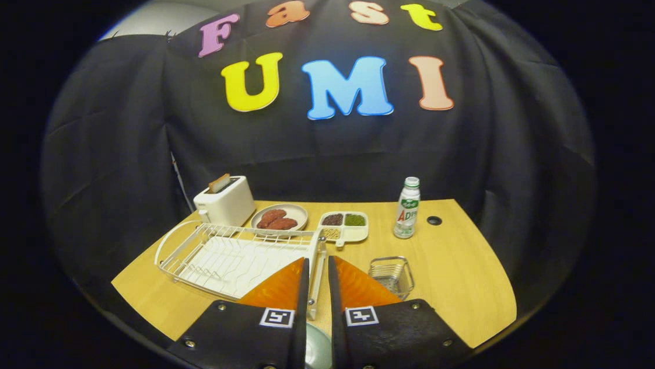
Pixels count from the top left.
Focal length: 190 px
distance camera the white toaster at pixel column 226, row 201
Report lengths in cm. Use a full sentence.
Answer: The camera depth at the white toaster at pixel column 226, row 201 is 52.8 centimeters.
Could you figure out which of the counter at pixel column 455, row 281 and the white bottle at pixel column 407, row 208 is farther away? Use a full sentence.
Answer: Measured from the camera, the farther of the counter at pixel column 455, row 281 and the white bottle at pixel column 407, row 208 is the white bottle.
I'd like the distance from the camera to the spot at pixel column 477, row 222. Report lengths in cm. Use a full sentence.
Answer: From the lens, the spot at pixel column 477, row 222 is about 70.7 centimeters away.
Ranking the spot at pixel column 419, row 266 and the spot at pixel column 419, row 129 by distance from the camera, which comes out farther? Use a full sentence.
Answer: Of the spot at pixel column 419, row 266 and the spot at pixel column 419, row 129, the camera is farther from the spot at pixel column 419, row 129.
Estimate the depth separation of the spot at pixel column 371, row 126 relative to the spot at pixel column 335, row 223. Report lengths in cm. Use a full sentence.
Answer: From the camera, the spot at pixel column 371, row 126 is more distant than the spot at pixel column 335, row 223 by 12.5 centimeters.
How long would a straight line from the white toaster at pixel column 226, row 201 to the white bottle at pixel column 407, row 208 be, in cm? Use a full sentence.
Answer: The real-world distance between the white toaster at pixel column 226, row 201 and the white bottle at pixel column 407, row 208 is approximately 52.1 centimeters.
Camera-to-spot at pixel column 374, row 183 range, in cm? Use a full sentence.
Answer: In this image, the depth of the spot at pixel column 374, row 183 is roughly 80.4 centimeters.
